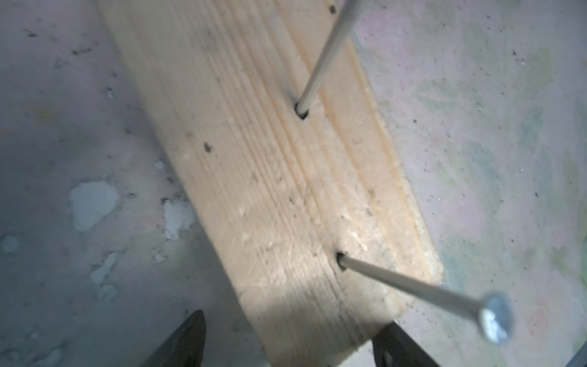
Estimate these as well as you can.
Query: Please estimate the fingertips' distance from the wooden board @ 270,159.
Result: 66 mm
